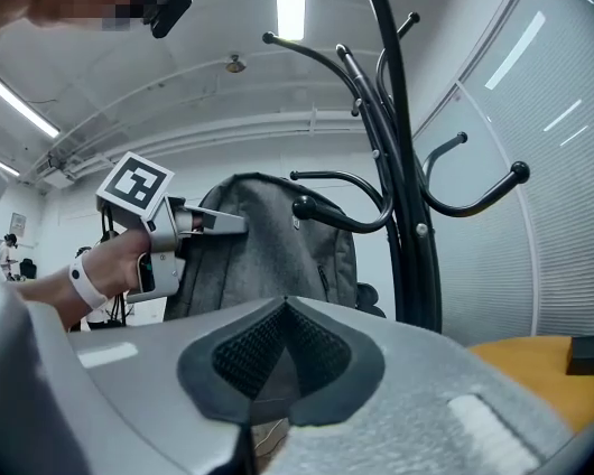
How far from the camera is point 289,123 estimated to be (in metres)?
1.506

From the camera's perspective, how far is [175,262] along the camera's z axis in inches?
6.39

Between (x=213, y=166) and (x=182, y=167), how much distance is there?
478 millimetres

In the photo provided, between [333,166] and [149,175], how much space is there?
2.057m

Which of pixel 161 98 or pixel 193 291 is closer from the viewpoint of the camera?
pixel 193 291

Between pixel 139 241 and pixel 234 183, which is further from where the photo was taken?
pixel 234 183

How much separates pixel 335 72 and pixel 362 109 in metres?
0.093

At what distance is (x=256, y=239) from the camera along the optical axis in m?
0.241

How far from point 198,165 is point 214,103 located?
820 millimetres

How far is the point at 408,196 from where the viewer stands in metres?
0.149

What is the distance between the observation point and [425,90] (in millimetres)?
958

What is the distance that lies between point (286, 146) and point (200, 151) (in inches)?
46.42

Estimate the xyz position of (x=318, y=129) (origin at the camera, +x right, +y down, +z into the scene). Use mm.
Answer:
(250, -1152, 1588)

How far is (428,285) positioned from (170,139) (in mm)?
2243

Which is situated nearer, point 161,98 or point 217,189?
point 217,189

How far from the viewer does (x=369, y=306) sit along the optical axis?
0.989m

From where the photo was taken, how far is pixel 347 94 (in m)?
1.671

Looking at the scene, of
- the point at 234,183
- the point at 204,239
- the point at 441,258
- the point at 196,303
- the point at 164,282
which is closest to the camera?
the point at 164,282

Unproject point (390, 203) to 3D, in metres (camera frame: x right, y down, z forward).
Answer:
(0.099, -0.034, 0.164)

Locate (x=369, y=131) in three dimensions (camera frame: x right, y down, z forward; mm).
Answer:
(94, -131, 181)

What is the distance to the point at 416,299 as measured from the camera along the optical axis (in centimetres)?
15.0

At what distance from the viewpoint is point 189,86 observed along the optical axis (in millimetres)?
1371

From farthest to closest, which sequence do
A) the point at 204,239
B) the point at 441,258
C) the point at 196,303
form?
the point at 441,258
the point at 204,239
the point at 196,303
